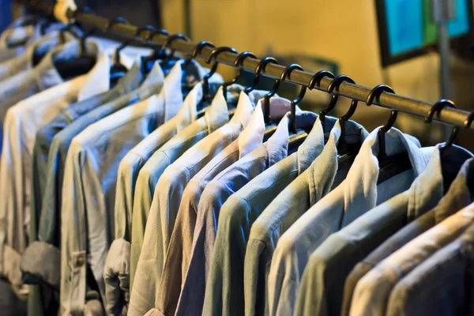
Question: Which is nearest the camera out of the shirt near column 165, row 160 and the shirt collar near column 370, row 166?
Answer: shirt collar

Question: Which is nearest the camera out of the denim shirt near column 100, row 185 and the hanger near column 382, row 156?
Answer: hanger

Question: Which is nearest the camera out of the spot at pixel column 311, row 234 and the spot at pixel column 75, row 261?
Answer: spot at pixel column 311, row 234

